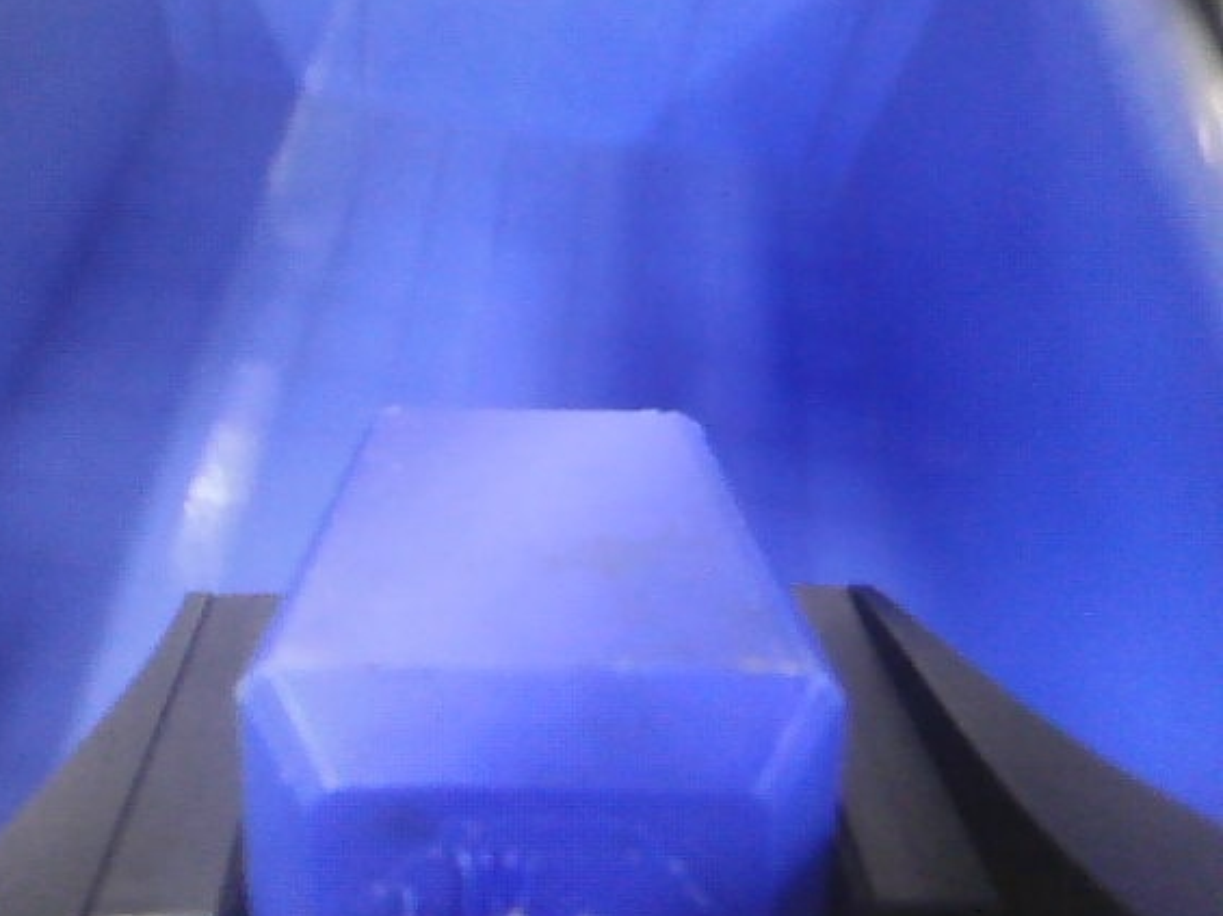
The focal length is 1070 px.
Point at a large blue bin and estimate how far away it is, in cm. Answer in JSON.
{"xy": [836, 174], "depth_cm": 48.9}
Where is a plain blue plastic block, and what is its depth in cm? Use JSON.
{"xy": [542, 700], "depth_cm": 7.1}
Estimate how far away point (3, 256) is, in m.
0.353
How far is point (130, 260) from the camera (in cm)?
42.2
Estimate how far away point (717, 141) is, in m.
0.492
